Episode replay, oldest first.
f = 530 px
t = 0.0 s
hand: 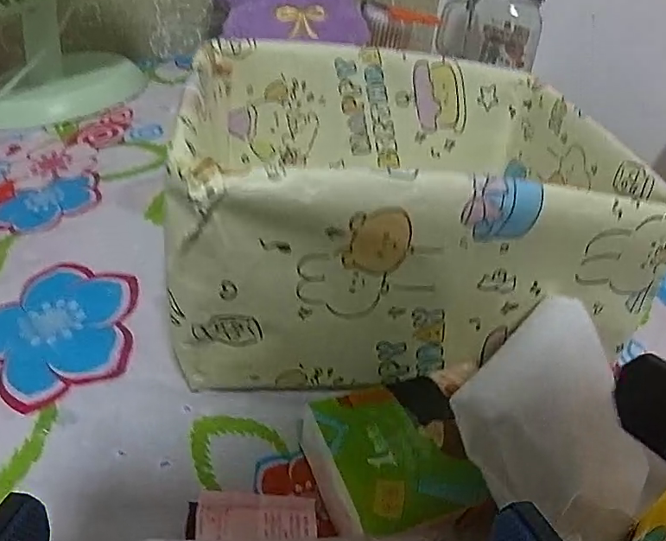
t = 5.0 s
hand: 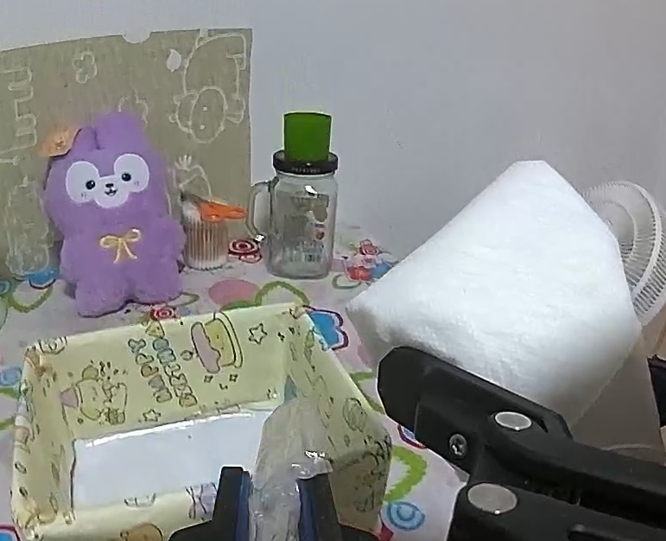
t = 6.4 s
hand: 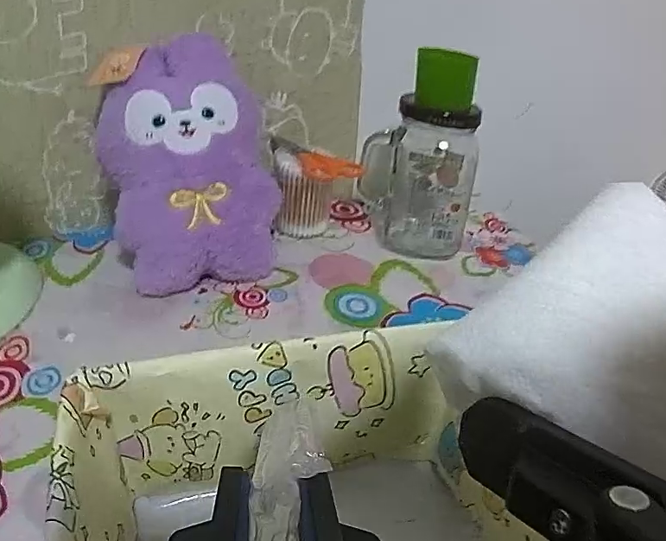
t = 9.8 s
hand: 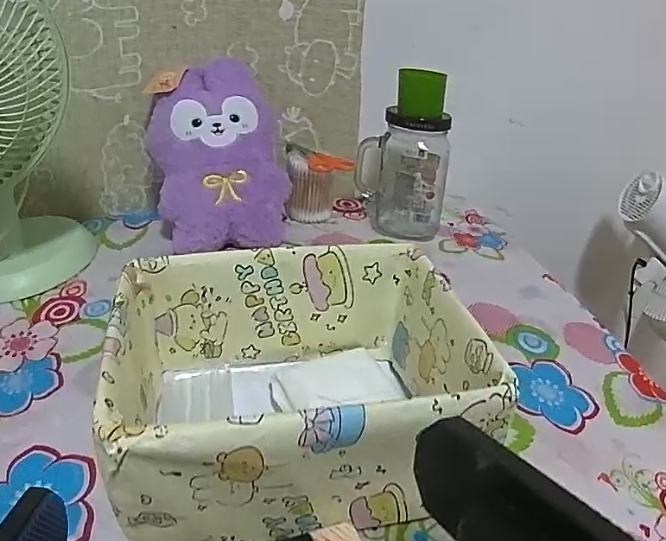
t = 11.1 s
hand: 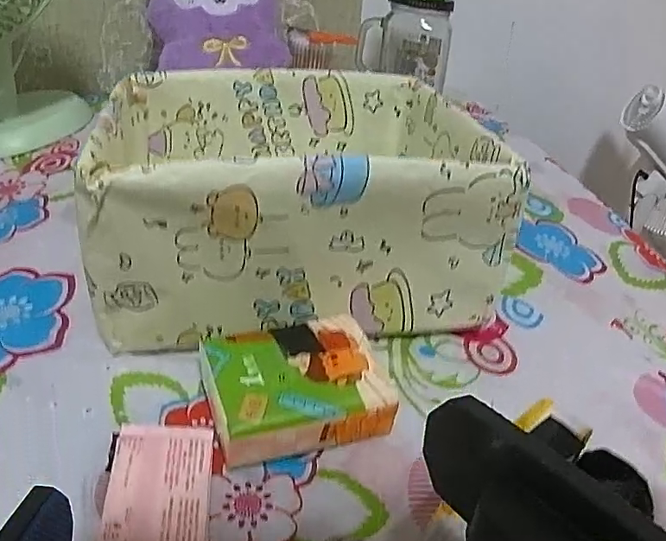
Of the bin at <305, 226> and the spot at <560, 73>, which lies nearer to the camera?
bin at <305, 226>

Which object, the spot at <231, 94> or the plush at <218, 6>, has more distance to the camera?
plush at <218, 6>

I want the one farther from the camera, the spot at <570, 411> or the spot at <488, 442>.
spot at <570, 411>

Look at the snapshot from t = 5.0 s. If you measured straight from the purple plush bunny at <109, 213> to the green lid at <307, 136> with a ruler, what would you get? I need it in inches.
8.8

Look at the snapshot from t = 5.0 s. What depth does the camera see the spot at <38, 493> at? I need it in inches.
8.8

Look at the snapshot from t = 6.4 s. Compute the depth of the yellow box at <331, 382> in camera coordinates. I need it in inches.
9.4

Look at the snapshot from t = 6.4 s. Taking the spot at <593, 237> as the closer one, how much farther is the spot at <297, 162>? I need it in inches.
14.5

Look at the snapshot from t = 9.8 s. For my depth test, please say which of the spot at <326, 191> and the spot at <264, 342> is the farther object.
spot at <326, 191>

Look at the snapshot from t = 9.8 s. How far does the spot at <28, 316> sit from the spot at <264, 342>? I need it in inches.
9.5

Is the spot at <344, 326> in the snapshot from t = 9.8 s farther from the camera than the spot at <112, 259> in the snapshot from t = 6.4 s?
No

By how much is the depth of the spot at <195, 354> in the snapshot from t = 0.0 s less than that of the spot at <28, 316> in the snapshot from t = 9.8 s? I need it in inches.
9.5

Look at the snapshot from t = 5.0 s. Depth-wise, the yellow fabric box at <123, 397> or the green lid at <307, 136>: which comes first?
yellow fabric box

